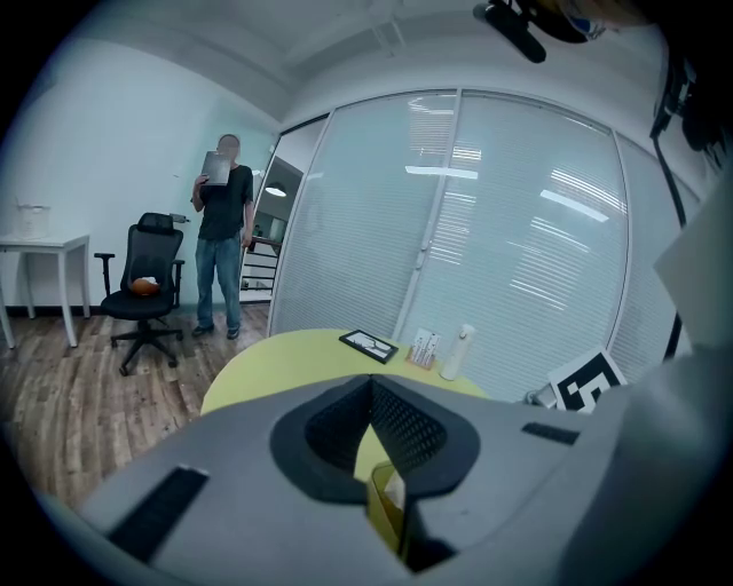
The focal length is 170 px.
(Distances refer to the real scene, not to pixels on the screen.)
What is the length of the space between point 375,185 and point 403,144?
330mm

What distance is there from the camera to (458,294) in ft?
2.449

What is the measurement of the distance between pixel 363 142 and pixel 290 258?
103.2 cm

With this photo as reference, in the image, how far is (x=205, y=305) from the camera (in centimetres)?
128.3

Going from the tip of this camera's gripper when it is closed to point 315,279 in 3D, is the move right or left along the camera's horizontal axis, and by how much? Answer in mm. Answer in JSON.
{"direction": "left", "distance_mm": 362}

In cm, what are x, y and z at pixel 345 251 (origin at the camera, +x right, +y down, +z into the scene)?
(-13.1, -25.4, 104.9)

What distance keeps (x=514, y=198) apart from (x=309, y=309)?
1.378 m

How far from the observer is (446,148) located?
2.428ft

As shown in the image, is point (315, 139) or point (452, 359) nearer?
point (452, 359)

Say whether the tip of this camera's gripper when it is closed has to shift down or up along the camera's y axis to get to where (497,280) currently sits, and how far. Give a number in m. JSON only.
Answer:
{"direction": "up", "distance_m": 0.102}

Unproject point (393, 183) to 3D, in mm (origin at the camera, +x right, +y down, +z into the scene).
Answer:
(156, -629, 897)

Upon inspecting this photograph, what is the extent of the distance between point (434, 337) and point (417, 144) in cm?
106.8

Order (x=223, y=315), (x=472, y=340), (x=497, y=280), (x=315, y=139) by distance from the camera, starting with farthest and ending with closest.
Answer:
(x=315, y=139) > (x=223, y=315) > (x=497, y=280) > (x=472, y=340)

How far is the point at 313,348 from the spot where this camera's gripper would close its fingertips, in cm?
48.5

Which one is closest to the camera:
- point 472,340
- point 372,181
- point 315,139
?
point 472,340

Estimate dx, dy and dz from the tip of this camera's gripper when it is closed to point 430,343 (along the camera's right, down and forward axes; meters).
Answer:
(0.229, 0.141, 0.496)

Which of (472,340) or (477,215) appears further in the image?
(477,215)

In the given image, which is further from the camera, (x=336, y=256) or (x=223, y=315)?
(x=223, y=315)

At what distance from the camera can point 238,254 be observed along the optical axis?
4.291 ft

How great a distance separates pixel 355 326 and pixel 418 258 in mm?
530

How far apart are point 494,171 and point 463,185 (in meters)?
0.187

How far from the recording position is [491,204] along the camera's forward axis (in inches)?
25.98

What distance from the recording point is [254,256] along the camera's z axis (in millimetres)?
2348

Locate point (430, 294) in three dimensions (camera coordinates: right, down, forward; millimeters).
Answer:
(310, 14, 811)

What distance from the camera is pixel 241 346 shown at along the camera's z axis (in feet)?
4.467

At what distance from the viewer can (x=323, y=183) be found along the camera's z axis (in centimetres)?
115.0

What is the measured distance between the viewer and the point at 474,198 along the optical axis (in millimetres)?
697
